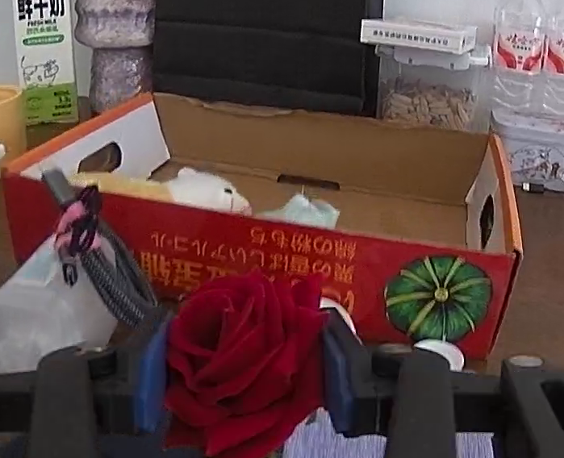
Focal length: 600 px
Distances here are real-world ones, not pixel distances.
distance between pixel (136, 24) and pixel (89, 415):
68.3 cm
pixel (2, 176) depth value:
37.4 cm
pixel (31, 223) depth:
38.2 cm
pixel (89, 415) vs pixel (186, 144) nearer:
pixel (89, 415)
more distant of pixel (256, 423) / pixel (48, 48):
pixel (48, 48)
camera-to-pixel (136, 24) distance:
68.3 cm
